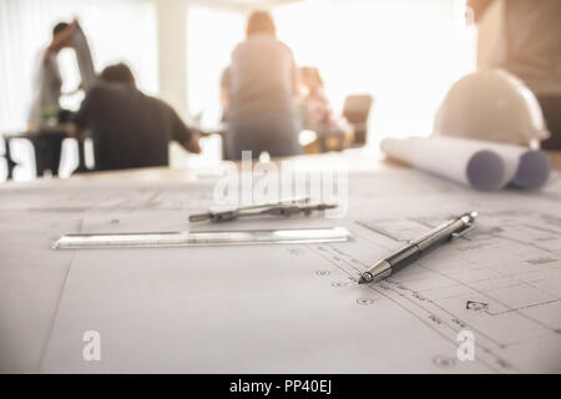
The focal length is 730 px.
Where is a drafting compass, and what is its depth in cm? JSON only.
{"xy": [261, 211], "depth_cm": 59.0}
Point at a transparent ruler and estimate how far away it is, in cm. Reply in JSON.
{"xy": [200, 237], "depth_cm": 53.0}
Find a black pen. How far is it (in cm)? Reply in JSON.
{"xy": [418, 247], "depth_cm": 48.9}
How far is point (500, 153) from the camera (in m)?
0.71
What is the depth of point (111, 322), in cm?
41.3
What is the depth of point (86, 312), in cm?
42.2
